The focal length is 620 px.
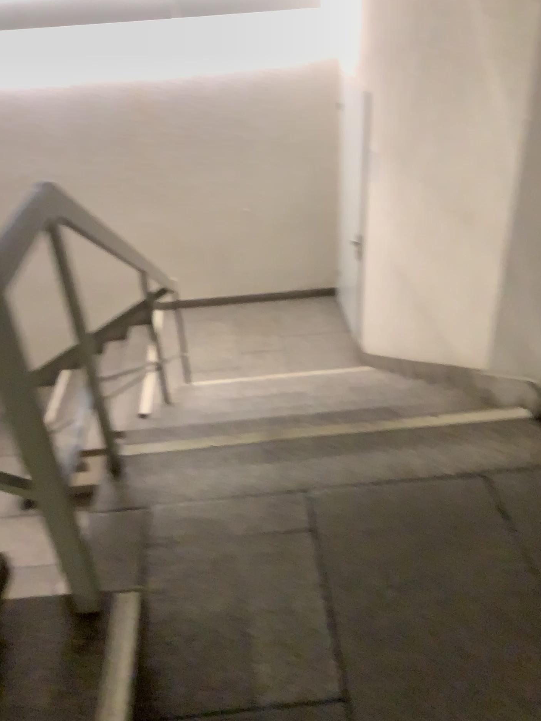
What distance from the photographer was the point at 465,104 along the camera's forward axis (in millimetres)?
2948

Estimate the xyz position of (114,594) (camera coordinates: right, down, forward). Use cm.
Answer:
(-36, 55, 145)

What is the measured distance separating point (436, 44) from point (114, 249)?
97.0 inches

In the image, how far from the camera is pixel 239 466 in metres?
2.07

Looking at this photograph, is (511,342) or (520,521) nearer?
(520,521)

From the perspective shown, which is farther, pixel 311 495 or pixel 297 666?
pixel 311 495

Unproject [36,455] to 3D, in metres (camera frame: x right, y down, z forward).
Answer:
(-0.44, 0.18, 1.17)

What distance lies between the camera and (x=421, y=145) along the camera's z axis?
12.1 ft

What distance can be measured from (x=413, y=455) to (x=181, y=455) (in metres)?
0.79

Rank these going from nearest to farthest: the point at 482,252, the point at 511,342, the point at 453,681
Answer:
the point at 453,681, the point at 511,342, the point at 482,252

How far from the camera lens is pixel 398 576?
1.65 m

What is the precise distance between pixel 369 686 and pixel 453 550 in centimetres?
47

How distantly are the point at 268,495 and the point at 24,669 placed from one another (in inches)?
33.7

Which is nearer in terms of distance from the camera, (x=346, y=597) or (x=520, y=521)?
(x=346, y=597)

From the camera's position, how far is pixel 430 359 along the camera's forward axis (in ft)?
12.0

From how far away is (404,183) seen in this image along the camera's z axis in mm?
4049

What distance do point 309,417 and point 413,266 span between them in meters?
1.78

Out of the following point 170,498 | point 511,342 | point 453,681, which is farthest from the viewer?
point 511,342

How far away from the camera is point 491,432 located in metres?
2.17

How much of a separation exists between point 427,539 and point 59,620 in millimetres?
987

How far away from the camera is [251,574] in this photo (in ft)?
5.53

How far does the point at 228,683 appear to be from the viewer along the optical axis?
143cm

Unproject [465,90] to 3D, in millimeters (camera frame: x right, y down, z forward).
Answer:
(930, -1290, 2956)
